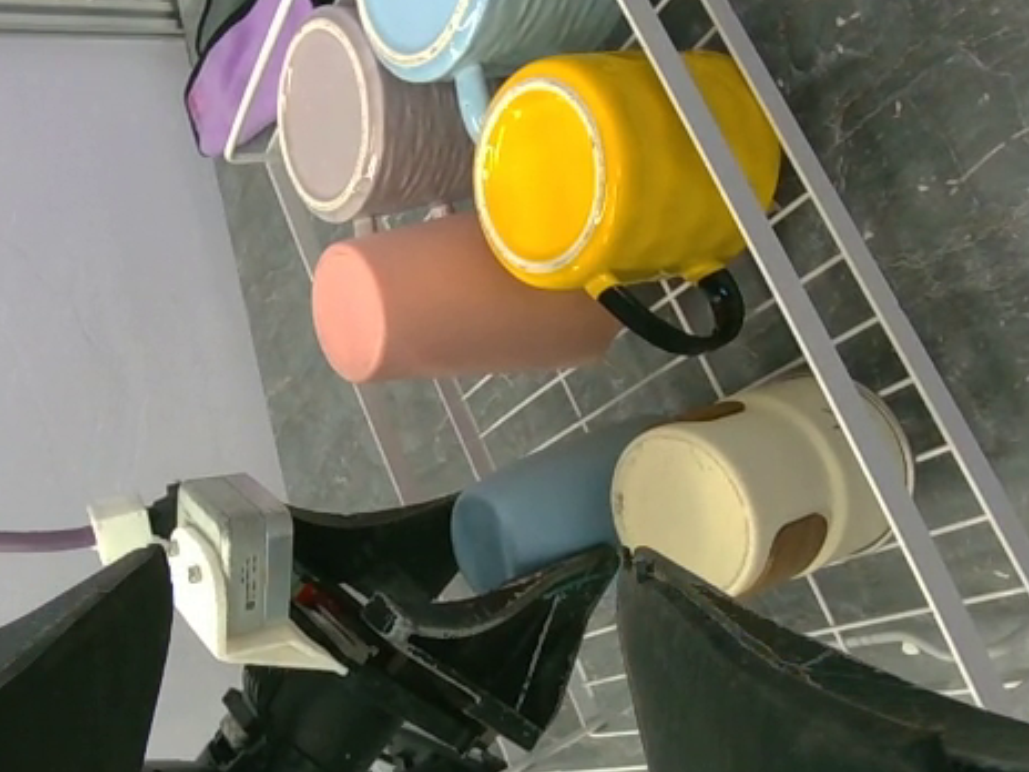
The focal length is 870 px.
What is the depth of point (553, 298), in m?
0.39
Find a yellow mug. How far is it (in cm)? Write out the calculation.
Pixel: (595, 189)
Endpoints: (525, 67), (674, 351)
Size in the image = sqrt((674 - 525)^2 + (351 - 67)^2) = 321 px
Real size: about 11.8 cm
Depth = focal length * real size / size in the image = 870 * 11.8 / 321 = 32.0 cm
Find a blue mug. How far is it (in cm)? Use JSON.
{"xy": [453, 12], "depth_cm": 33.4}
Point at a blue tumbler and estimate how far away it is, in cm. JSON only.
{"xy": [542, 509], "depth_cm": 34.8}
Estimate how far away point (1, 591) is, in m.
0.84
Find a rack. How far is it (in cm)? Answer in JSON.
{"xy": [945, 604], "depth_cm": 25.4}
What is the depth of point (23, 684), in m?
0.09
